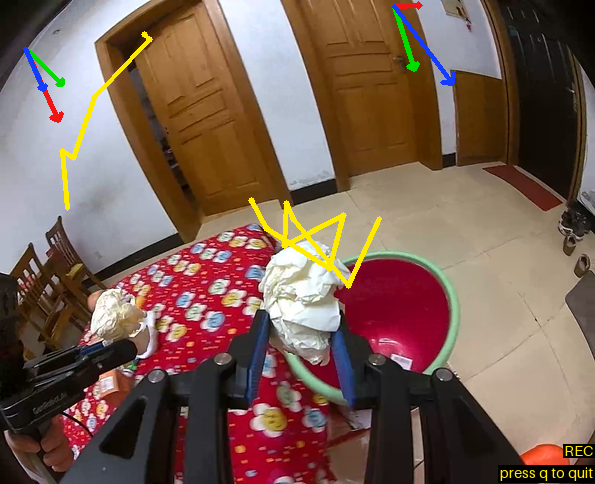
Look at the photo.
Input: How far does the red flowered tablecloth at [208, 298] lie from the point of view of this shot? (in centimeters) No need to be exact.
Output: The picture puts the red flowered tablecloth at [208, 298] at a depth of 36 cm.
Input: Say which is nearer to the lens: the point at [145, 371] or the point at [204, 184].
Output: Looking at the point at [145, 371] and the point at [204, 184], what sits nearer the lens is the point at [145, 371].
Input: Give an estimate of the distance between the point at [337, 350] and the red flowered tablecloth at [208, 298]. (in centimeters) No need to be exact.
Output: distance from the point at [337, 350] to the red flowered tablecloth at [208, 298] is roughly 32 cm
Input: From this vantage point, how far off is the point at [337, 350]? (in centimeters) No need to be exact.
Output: The point at [337, 350] has a depth from the camera of 9 cm.
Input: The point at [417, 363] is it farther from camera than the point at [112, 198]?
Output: No.
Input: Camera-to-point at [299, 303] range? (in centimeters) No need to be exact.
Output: The picture puts the point at [299, 303] at a depth of 10 cm.
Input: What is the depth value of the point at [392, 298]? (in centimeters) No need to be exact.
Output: Along the camera's viewing axis, the point at [392, 298] is 40 cm out.
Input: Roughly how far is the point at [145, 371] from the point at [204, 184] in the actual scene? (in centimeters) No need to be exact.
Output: In the real scene, the point at [145, 371] and the point at [204, 184] are separated by 185 cm, point to point.
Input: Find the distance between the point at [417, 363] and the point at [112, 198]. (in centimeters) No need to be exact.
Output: distance from the point at [417, 363] to the point at [112, 198] is roughly 220 cm
